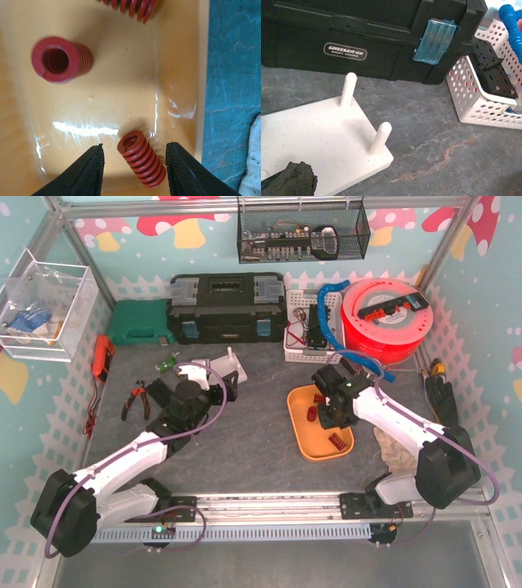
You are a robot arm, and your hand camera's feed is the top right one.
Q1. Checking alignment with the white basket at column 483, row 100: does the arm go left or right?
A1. Right

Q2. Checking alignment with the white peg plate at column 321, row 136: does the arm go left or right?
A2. Left

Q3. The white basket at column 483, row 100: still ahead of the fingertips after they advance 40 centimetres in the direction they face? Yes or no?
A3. No

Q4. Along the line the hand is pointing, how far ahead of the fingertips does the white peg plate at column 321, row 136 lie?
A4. 16.5 centimetres

